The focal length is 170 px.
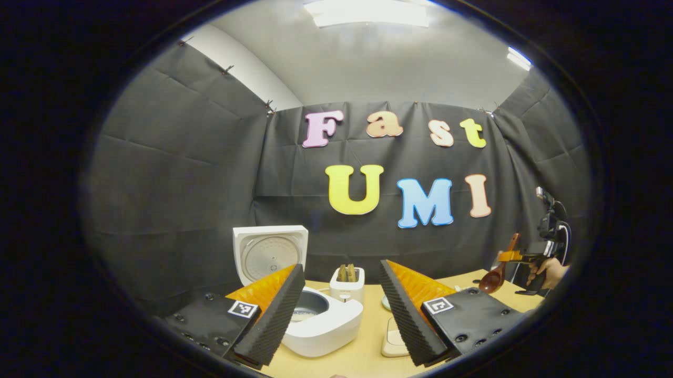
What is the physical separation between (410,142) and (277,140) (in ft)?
3.47

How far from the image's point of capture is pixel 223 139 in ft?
2.92

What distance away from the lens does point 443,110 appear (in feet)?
3.52

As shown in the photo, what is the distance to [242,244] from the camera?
425mm

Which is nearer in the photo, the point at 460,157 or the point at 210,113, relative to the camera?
the point at 210,113

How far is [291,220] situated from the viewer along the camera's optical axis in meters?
1.09

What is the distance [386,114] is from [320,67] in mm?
2011

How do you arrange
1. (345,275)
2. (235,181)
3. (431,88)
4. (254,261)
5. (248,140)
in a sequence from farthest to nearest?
(431,88) → (248,140) → (235,181) → (345,275) → (254,261)

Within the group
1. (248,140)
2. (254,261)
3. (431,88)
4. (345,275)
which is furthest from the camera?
(431,88)

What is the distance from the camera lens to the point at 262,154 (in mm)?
1304

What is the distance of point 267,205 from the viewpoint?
3.792ft

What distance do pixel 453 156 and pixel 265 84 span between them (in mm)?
2779

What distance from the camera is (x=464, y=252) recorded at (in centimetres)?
80.6

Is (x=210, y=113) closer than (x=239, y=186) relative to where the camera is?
Yes

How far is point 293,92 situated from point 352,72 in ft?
4.50

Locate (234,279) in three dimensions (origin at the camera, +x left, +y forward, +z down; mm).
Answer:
(698, 834, 681)

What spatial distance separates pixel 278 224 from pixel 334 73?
2.80 m

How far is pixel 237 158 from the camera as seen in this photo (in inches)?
40.94

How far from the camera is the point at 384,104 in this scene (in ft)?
3.90

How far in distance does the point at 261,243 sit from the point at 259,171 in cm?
94.6

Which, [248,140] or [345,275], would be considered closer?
[345,275]

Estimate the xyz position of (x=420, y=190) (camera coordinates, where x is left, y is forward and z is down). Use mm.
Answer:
(-532, 971, -8)

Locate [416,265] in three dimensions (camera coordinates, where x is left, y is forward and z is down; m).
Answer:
(-0.499, 0.870, 0.530)
